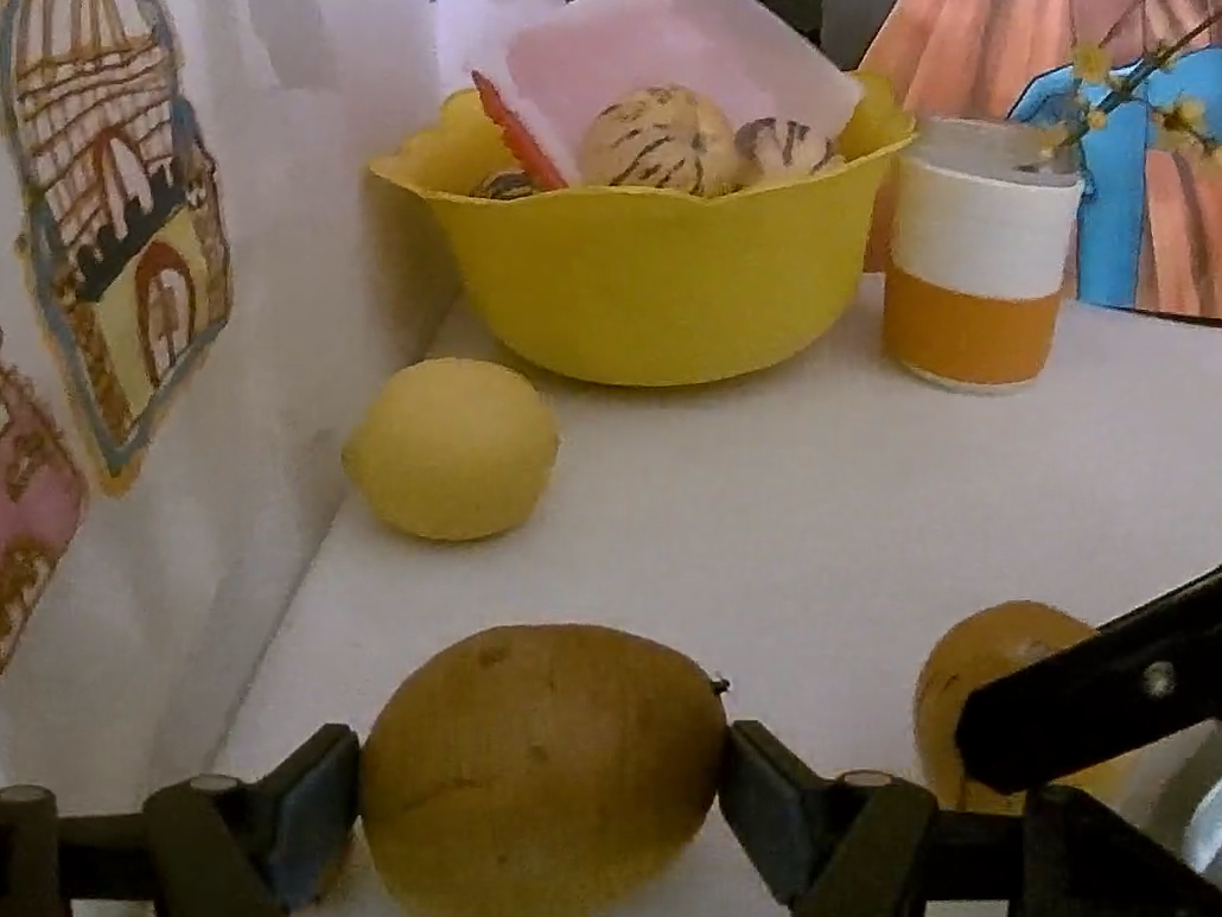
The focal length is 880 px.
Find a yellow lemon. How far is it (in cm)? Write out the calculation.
Location: (456, 451)
Edges: (403, 531), (510, 370)
Apparent span = sqrt((510 - 403)^2 + (531 - 370)^2) = 193 px
Actual span ≈ 5.6 cm
Depth = focal length * actual span / apparent span = 880 * 5.6 / 193 = 25.5 cm
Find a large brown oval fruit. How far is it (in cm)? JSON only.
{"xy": [541, 768], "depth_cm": 13.0}
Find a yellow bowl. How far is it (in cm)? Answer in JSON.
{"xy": [606, 285], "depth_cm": 28.3}
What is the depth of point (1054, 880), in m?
0.071
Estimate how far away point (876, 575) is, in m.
0.244
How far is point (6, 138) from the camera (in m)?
0.110
